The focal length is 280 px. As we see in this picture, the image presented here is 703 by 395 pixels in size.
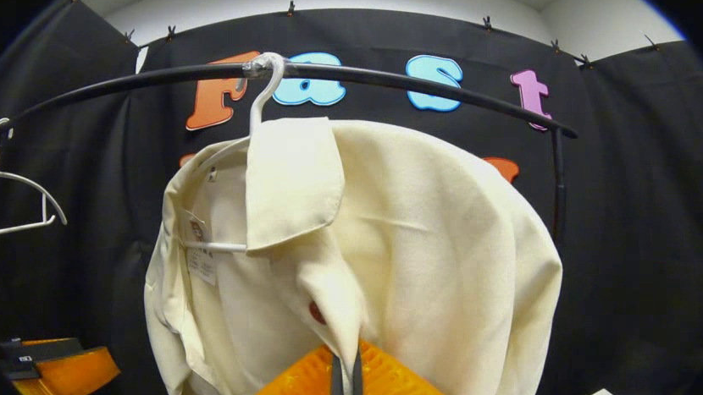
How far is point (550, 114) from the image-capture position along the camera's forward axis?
0.785 m

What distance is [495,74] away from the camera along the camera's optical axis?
809 millimetres

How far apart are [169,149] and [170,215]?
780 mm

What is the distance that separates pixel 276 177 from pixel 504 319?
0.493 ft

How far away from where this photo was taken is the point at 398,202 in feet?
0.503

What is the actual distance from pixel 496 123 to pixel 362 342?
92.9 centimetres

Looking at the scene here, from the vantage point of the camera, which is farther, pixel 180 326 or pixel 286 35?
pixel 286 35

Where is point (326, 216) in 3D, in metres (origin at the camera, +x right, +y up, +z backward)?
(-0.013, -0.011, -0.137)

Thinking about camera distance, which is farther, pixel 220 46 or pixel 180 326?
pixel 220 46

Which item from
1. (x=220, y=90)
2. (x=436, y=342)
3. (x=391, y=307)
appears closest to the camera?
(x=436, y=342)

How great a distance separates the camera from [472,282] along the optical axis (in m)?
0.118

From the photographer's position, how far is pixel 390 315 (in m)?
0.147

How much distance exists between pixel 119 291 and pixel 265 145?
3.455 ft

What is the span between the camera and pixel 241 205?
0.249 metres

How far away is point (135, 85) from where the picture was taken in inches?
7.62

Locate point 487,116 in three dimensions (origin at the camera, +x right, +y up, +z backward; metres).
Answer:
(0.468, 0.327, -0.812)

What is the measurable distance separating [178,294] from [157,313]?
7.1 centimetres

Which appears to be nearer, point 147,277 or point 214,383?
point 214,383

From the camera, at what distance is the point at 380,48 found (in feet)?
2.755

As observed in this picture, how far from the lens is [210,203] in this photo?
261mm

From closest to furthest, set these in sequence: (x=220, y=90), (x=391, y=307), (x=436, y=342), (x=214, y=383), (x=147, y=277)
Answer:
(x=436, y=342) < (x=391, y=307) < (x=214, y=383) < (x=147, y=277) < (x=220, y=90)

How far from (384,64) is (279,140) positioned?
0.842 metres

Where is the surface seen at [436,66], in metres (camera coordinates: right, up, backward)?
(0.303, 0.536, -0.825)
